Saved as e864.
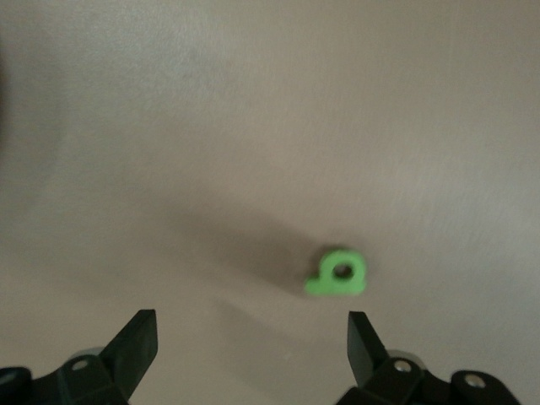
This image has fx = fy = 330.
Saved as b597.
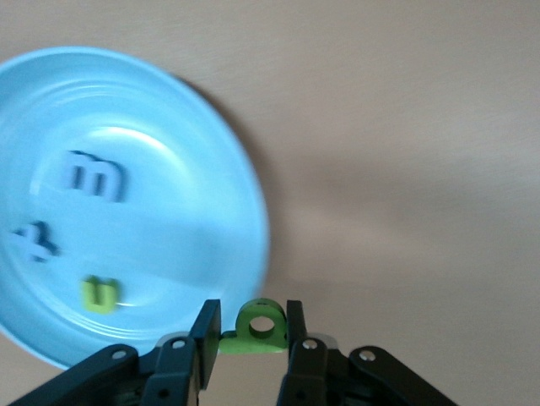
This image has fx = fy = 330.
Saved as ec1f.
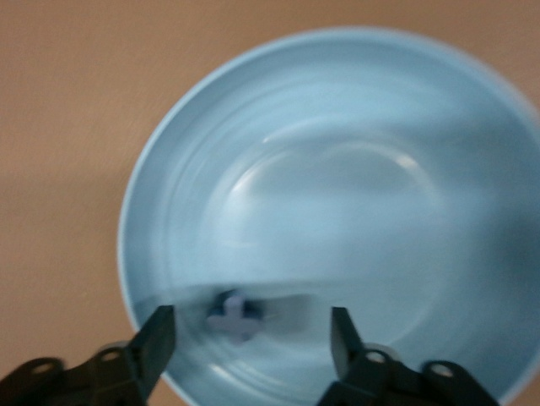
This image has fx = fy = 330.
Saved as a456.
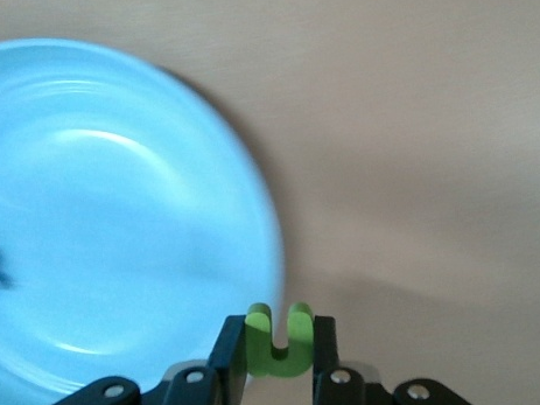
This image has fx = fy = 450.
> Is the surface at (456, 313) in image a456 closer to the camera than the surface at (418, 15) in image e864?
no
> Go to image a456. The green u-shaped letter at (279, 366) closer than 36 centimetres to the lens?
yes
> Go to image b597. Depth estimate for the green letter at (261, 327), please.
15.9 centimetres
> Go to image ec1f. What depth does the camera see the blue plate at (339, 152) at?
15.7 centimetres
